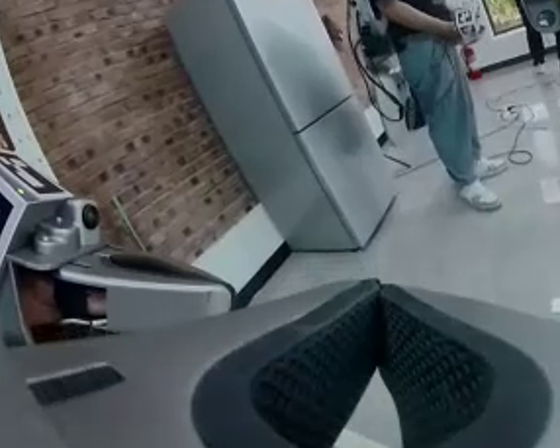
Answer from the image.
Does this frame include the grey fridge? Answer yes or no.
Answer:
Yes
